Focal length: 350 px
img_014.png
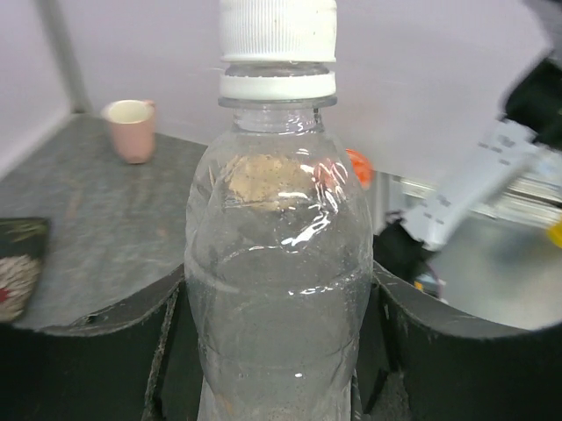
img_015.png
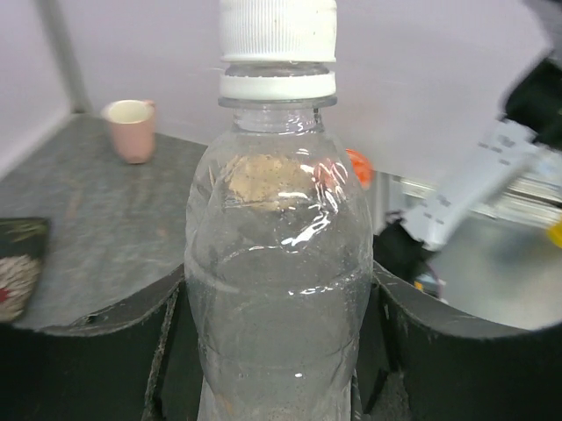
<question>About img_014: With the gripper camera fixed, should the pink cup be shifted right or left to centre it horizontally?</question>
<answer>right</answer>
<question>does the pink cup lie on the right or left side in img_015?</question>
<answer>left</answer>
